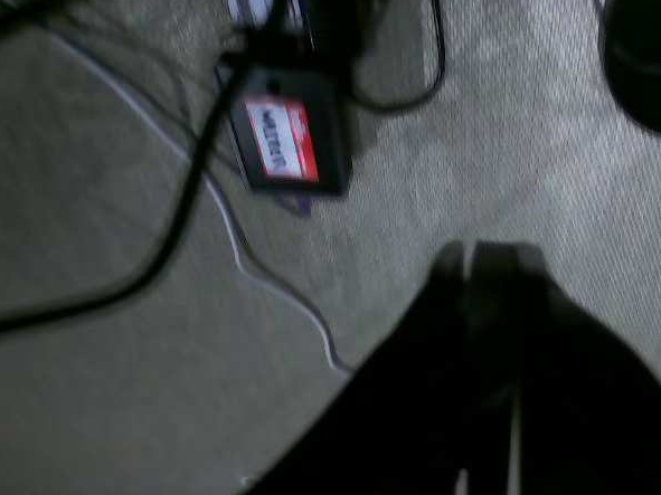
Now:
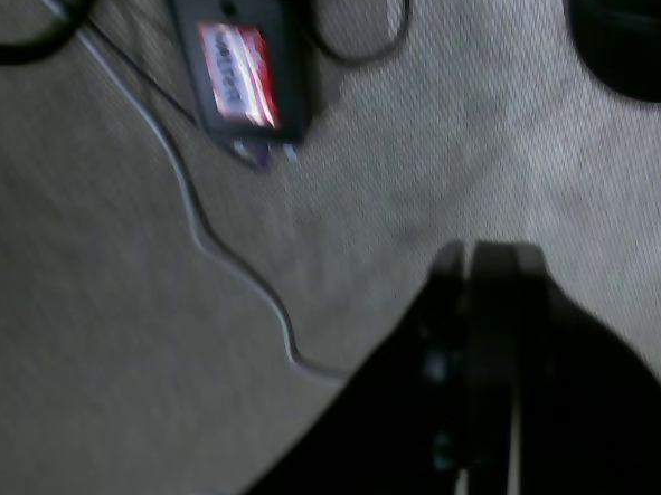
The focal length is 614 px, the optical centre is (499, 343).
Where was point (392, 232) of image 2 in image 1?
[427, 254]
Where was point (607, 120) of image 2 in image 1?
[641, 151]
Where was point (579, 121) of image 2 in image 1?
[613, 151]
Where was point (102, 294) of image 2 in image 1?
[154, 312]
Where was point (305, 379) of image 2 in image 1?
[347, 380]
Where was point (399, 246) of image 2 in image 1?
hidden
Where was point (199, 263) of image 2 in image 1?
[244, 284]
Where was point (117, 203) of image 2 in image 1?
[165, 234]
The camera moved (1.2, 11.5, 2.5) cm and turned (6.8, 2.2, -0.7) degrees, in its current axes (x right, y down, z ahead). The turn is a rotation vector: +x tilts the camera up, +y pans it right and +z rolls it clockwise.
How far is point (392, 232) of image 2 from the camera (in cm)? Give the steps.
Match in image 1: (427, 254)
Lens distortion: small
Corrected for the turn = (427, 254) rotated by (-6.8, -2.2, 0.7) degrees = (404, 326)
Parallax in y = 326 - 232 = 94 px
Pixels from centre = 326 - 343 = -17 px
Depth = (focal length * move down - pixels from centre * move ahead) / parallax = (614 * 11.5 - (-17) * 2.5) / 94 = (7061 - (-42.5)) / 94 = 7103.5 / 94 = 75.6 cm
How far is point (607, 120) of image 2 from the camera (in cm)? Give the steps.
Match in image 1: (641, 151)
Lens distortion: small
Corrected for the turn = (641, 151) rotated by (-6.8, -2.2, 0.7) degrees = (614, 231)
Parallax in y = 231 - 120 = 111 px
Pixels from centre = 231 - 343 = -112 px
Depth = (focal length * move down - pixels from centre * move ahead) / parallax = (614 * 11.5 - (-112) * 2.5) / 111 = (7061 - (-280)) / 111 = 7341 / 111 = 66.1 cm
